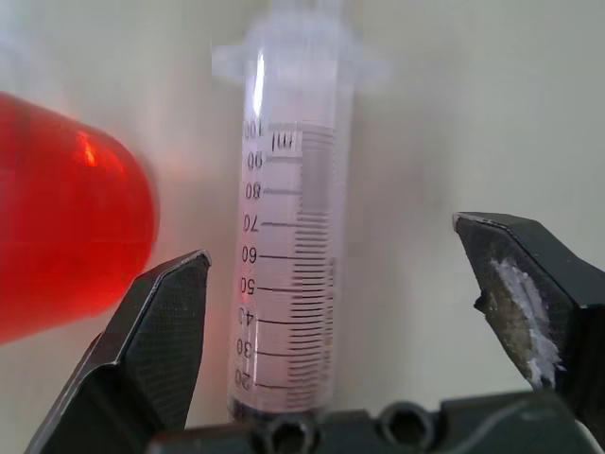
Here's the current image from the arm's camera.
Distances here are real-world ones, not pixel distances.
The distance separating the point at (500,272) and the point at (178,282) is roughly 70 millimetres.
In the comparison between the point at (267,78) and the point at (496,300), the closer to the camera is the point at (496,300).
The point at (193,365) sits 86 millimetres from the camera.
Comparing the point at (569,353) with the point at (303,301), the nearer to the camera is the point at (569,353).
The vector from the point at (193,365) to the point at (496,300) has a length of 69 millimetres.
